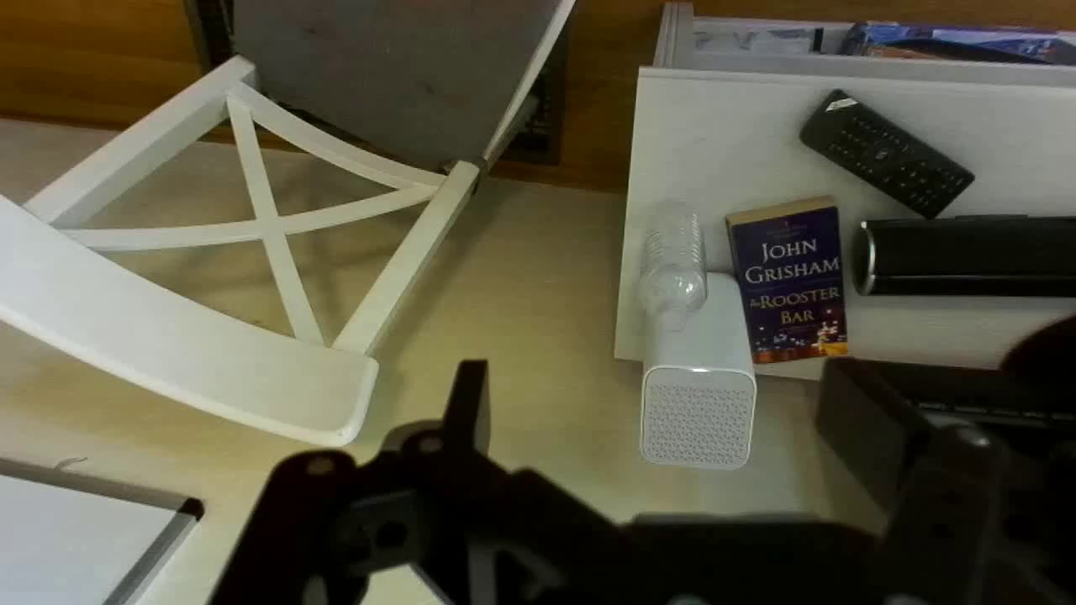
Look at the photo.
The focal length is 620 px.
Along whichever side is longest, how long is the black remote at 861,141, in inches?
6.5
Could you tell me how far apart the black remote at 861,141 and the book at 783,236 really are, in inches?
4.5
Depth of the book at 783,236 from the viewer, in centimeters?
64.5
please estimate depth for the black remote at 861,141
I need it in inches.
22.9
